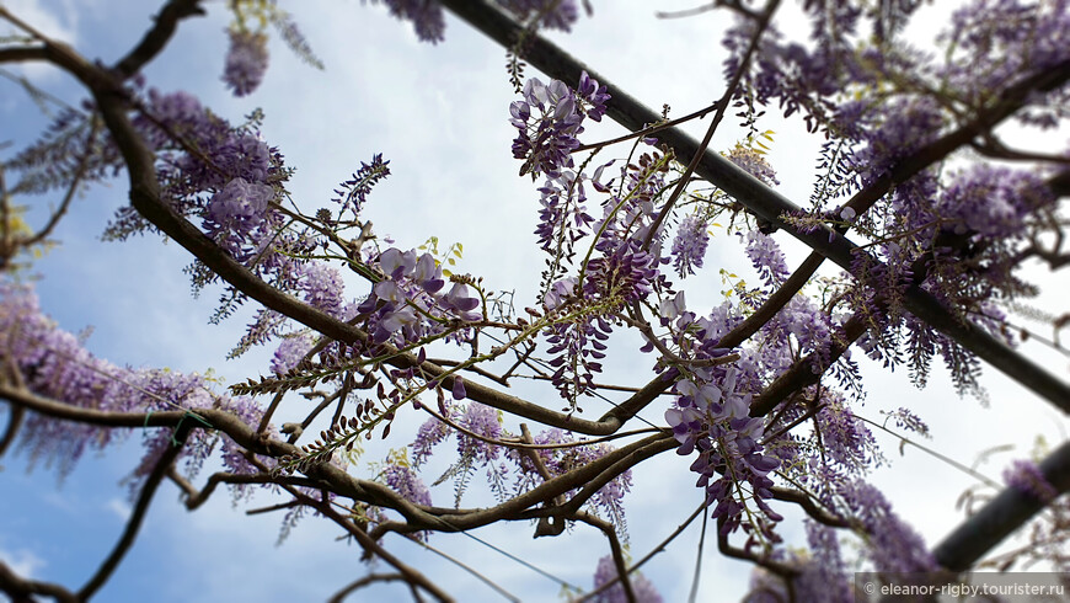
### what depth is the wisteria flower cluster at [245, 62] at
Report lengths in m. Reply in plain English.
The wisteria flower cluster at [245, 62] sits 1.77 m from the camera.

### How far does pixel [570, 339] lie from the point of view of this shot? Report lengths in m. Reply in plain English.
The depth at pixel [570, 339] is 2.57 m.

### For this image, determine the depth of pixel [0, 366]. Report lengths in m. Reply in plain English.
The image puts pixel [0, 366] at a depth of 1.73 m.

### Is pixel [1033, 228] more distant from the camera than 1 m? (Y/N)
Y

